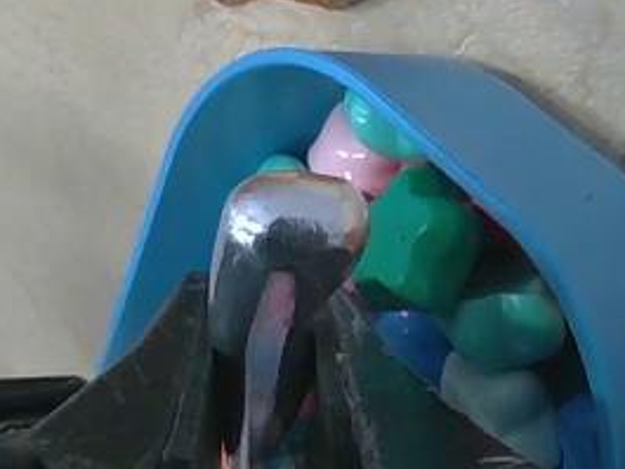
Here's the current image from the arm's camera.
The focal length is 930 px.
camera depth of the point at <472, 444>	8.5 centimetres
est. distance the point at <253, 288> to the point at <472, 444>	2.6 centimetres
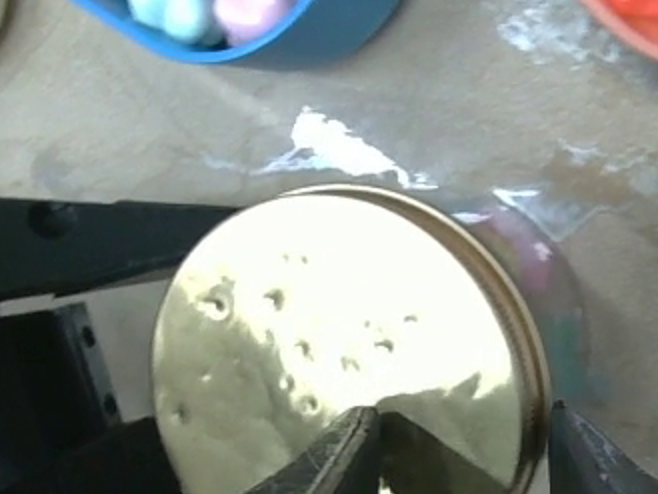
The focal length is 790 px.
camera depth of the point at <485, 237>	20.2 centimetres
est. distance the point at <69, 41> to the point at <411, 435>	17.9 centimetres
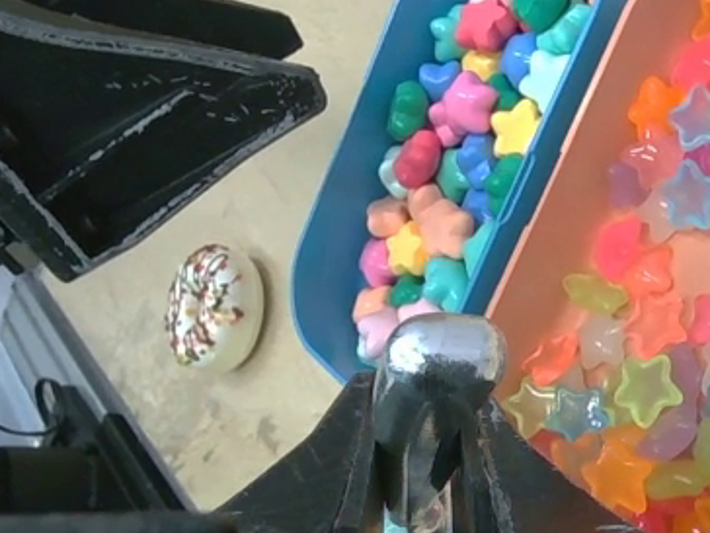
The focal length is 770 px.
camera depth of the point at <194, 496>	44.7 centimetres
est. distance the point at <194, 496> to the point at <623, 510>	29.7 centimetres
